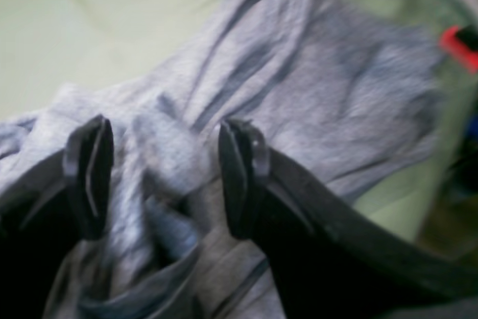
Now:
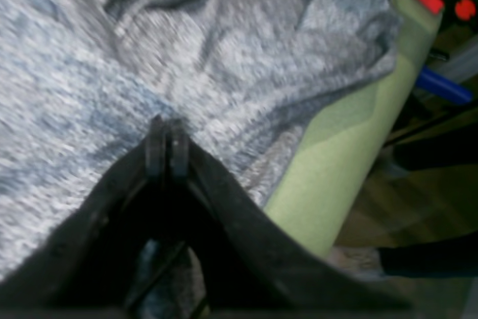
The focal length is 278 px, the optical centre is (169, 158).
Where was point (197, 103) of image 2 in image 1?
hidden
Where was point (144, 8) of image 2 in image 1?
[220, 118]
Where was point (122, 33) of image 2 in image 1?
[207, 139]
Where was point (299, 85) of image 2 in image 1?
[352, 172]
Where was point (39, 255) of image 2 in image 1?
on the gripper
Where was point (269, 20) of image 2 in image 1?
[321, 106]
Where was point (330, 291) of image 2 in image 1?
on the gripper
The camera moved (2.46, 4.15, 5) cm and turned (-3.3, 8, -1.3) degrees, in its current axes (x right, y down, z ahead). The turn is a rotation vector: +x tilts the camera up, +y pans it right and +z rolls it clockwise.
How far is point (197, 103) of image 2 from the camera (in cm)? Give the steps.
Match in image 1: hidden, so can't triangulate
Depth by eye ≈ 14.4 cm
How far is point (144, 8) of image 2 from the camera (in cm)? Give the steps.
Match in image 1: (220, 118)
Lens distortion: small
Corrected for the turn = (220, 118) rotated by (3.3, -8, 1.3) degrees = (182, 103)
Disparity in y = 103 − 8 = 95 px
Pixels from centre = 103 − 158 = -55 px
Depth = (focal length × move down − pixels from centre × move ahead) / disparity = (278 × 4.15 − (-55) × 5) / 95 = (1153.7 − (-275)) / 95 = 1428.7 / 95 = 15.0 cm
